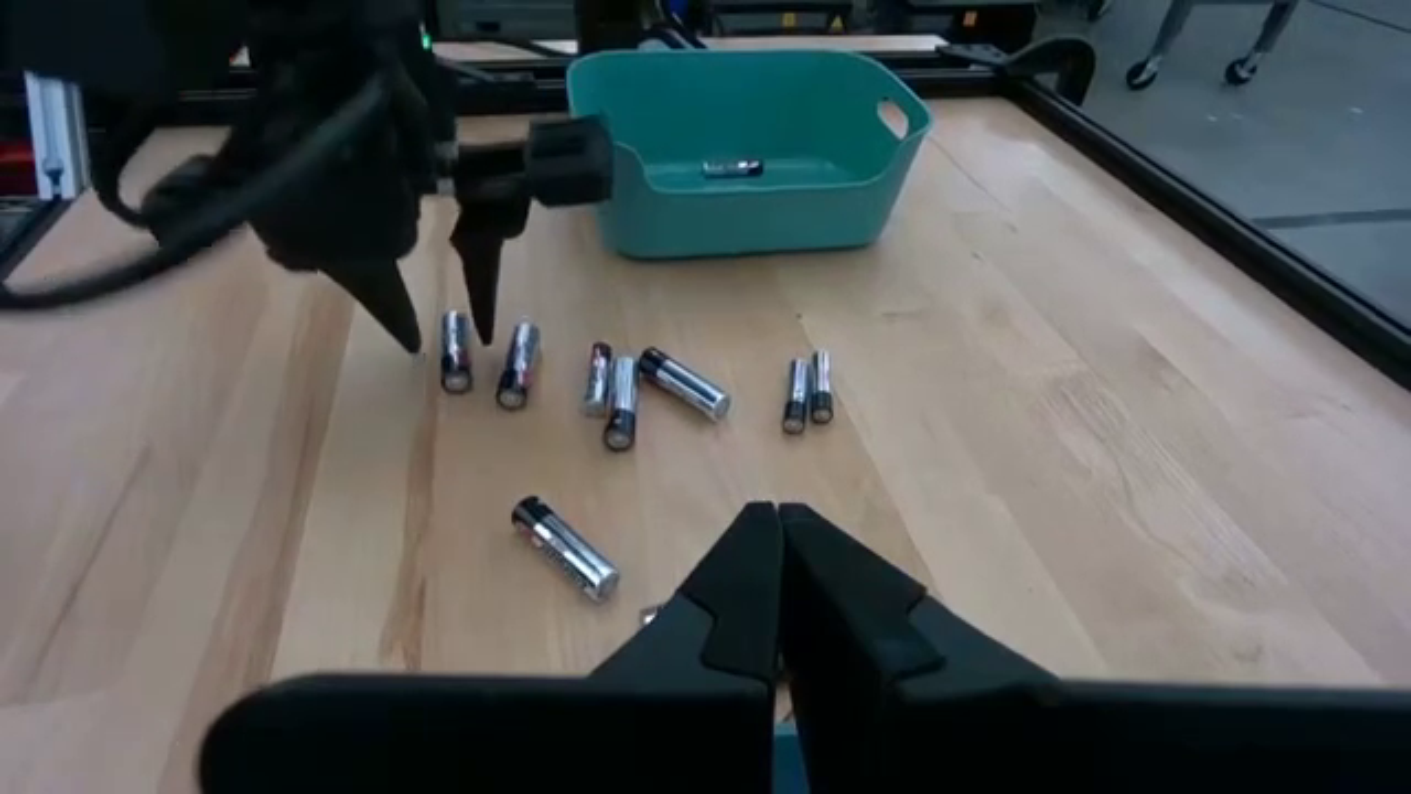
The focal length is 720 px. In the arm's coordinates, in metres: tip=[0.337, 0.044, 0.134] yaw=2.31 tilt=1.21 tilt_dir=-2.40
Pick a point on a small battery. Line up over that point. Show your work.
Small battery: pixel (545, 530)
Going straight down, the gripper lands: below the image
Error right in the image: about -0.074 m
Error up in the image: about 0.100 m
Image right, in the arm's axes = (cos(yaw), sin(yaw)) = (cos(2.31), sin(2.31)) = (-0.674, 0.739)
Image up, in the arm's axes = (-sin(yaw), cos(yaw)) = (-0.739, -0.674)
Move = error right * image right + error up * image up = -0.074 * (-0.674, 0.739) + 0.100 * (-0.739, -0.674) = (-0.024, -0.122) m
Goal = tip + move = (0.337, 0.044) + (-0.024, -0.122) = (0.313, -0.078) m
Distance to move = sqrt((-0.024)^2 + (-0.122)^2) = 0.124 m
Already lined up (within 0.02 m)? 0.124 >= 0.02, so no
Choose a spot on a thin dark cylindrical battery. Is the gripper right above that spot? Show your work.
Thin dark cylindrical battery: pixel (521, 356)
Going straight down, the gripper lands: below the image
Error right in the image: about -0.103 m
Error up in the image: about 0.201 m
Image right, in the arm's axes = (cos(yaw), sin(yaw)) = (cos(2.31), sin(2.31)) = (-0.674, 0.739)
Image up, in the arm's axes = (-sin(yaw), cos(yaw)) = (-0.739, -0.674)
Move = error right * image right + error up * image up = -0.103 * (-0.674, 0.739) + 0.201 * (-0.739, -0.674) = (-0.079, -0.212) m
Goal = tip + move = (0.337, 0.044) + (-0.079, -0.212) = (0.258, -0.168) m
Distance to move = sqrt((-0.079)^2 + (-0.212)^2) = 0.226 m
Lined up (within 0.02 m)? 0.226 >= 0.02, so no
